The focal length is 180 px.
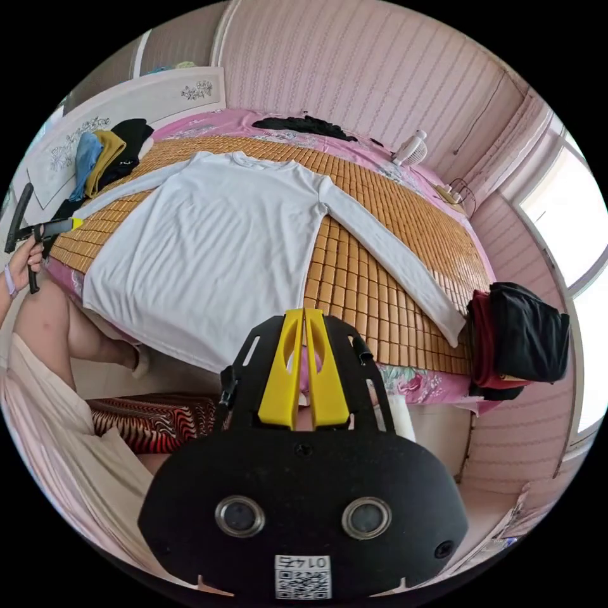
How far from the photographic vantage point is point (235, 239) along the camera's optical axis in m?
0.32

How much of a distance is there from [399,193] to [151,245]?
0.92 metres

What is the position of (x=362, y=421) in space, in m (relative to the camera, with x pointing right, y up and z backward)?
(0.021, -0.041, -0.055)

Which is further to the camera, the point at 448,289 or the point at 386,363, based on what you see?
the point at 448,289

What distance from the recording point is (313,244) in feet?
1.17

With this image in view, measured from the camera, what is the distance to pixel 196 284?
268 mm

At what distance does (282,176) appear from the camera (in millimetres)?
462

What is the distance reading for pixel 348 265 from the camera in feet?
1.19

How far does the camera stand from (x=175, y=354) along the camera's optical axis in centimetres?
24.9

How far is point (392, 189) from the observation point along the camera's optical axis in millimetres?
627

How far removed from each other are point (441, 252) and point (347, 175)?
1.521ft

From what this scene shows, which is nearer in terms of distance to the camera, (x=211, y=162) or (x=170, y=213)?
(x=170, y=213)

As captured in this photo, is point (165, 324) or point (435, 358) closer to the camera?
point (165, 324)

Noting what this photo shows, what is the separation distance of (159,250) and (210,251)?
4.56 inches

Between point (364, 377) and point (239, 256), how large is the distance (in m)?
0.31

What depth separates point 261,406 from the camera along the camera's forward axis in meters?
0.06

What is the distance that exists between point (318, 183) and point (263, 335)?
563 mm

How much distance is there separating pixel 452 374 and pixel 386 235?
1.330ft

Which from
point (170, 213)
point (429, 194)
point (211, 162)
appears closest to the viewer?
point (170, 213)

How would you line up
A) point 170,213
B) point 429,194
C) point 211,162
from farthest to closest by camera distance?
point 429,194
point 211,162
point 170,213

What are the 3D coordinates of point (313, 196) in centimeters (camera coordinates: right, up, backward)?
(2.4, 32.0, -44.3)

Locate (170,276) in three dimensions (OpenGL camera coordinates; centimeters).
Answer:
(-24.3, 6.0, -26.1)

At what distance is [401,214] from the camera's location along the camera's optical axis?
0.54 meters
